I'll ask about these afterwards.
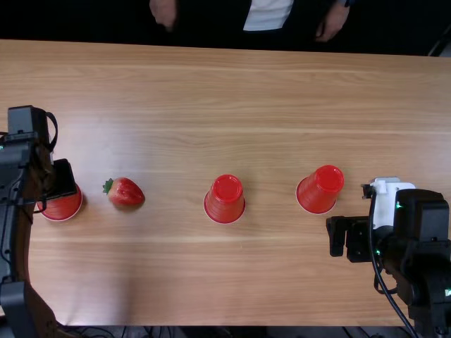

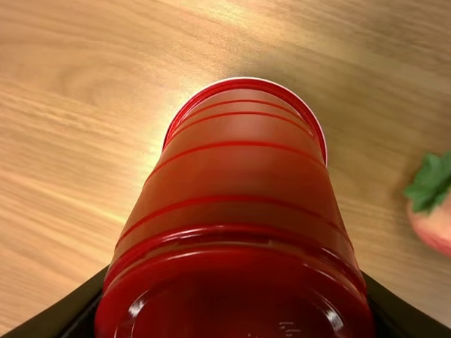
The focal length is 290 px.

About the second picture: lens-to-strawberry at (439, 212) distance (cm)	14.8
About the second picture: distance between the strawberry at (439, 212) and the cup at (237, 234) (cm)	14.0
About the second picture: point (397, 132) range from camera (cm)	17.7
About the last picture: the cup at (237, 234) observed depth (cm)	6.3
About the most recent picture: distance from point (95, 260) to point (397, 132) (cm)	24.8
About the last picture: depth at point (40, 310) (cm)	26.7
